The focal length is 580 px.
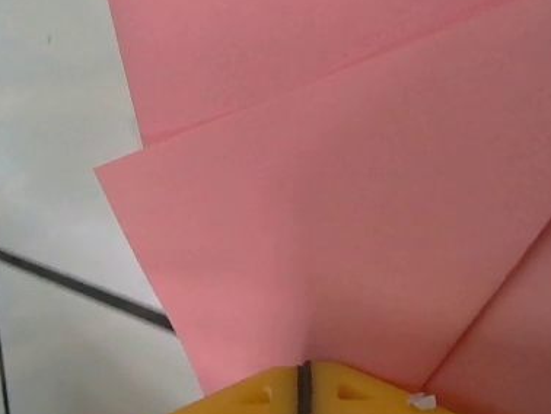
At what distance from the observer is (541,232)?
0.221 feet

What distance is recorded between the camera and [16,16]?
133mm

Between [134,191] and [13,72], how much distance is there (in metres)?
0.051

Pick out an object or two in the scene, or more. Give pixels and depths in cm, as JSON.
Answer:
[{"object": "paper", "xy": [439, 121], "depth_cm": 7.1}]

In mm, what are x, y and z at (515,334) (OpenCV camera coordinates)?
(30, 16, 72)

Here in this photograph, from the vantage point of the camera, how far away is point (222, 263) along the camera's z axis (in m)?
0.101

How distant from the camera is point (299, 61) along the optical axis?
8.2 cm

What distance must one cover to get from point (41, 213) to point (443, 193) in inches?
4.17

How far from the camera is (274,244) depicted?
3.63 inches

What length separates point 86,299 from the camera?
138 millimetres

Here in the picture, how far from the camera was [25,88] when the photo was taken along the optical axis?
13.6 centimetres

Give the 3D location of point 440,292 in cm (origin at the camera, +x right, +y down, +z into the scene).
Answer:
(2.2, 1.1, 7.6)

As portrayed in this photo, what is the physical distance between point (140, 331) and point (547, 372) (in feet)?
0.276

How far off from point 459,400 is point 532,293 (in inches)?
0.78

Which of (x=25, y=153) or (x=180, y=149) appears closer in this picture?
(x=180, y=149)

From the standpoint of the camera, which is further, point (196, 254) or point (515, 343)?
point (196, 254)

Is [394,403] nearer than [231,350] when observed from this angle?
Yes

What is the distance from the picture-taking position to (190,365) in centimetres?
11.7
